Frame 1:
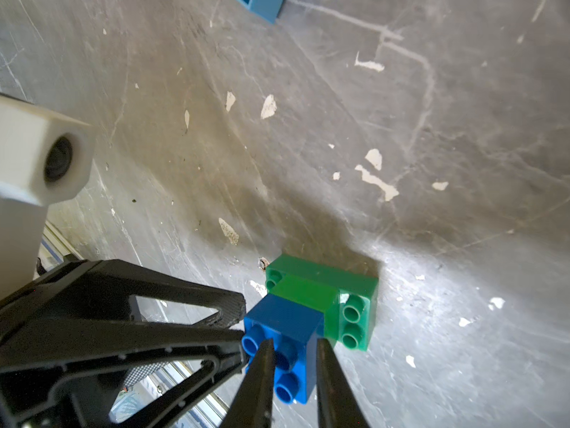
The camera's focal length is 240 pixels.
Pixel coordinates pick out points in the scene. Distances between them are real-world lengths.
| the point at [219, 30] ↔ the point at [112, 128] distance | 15.2 centimetres |
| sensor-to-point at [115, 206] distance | 26.7 centimetres |
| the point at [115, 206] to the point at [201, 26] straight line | 20.3 centimetres |
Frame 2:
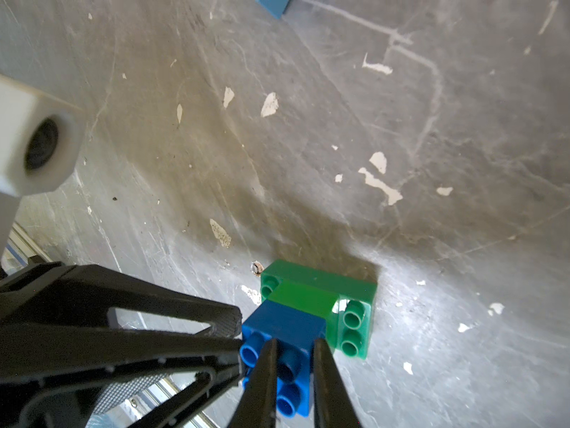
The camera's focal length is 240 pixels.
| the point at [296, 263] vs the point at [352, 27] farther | the point at [296, 263] |
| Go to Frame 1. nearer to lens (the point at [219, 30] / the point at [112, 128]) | the point at [219, 30] |
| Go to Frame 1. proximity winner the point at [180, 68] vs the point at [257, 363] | the point at [257, 363] |
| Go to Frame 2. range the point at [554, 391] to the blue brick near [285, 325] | 11.2 centimetres |
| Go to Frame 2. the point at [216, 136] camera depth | 13.5 centimetres |
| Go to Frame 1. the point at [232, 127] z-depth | 15.7 centimetres |
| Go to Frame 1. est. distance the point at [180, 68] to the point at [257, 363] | 17.5 centimetres |
